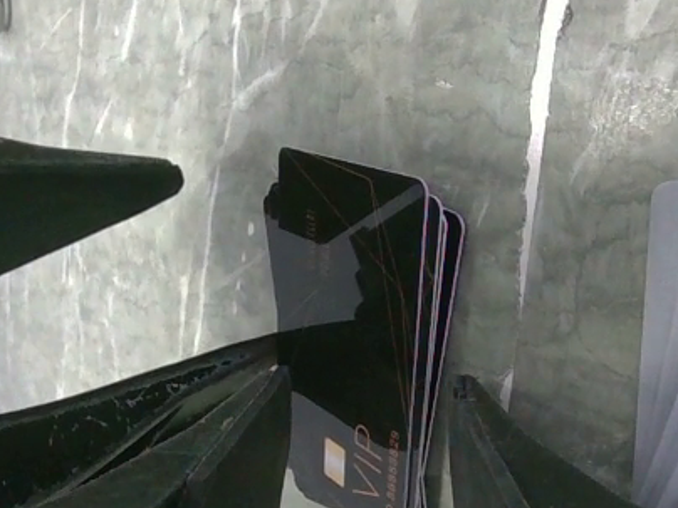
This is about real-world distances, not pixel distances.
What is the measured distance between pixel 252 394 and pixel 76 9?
9.45 inches

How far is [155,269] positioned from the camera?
28.1cm

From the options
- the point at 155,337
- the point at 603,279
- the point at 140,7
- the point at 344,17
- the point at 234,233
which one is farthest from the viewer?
the point at 155,337

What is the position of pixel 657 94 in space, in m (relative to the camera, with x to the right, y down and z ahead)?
(0.048, -0.024, 0.108)

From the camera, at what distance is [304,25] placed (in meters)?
0.180

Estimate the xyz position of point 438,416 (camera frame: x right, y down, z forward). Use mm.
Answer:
(22, 36, 156)

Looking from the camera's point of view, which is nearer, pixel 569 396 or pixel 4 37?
pixel 569 396

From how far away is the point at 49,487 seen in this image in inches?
5.47

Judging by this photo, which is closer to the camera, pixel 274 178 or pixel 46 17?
pixel 274 178

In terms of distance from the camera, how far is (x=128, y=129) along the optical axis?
0.281m

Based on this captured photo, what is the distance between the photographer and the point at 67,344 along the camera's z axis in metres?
0.392

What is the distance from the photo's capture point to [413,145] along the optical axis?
0.154 metres

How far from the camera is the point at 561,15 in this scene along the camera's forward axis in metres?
0.121

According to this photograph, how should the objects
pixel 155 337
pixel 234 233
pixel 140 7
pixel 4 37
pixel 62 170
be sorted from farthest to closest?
pixel 4 37, pixel 155 337, pixel 140 7, pixel 234 233, pixel 62 170

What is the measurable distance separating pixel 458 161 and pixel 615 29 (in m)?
0.040

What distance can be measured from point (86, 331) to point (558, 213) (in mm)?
289

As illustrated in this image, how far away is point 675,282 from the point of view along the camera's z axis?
0.108 m

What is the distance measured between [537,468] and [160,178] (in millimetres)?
155

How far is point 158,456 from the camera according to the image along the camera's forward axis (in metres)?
0.097

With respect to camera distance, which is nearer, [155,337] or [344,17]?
[344,17]

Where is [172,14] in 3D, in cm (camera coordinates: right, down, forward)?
(-5.2, -7.6, 23.9)
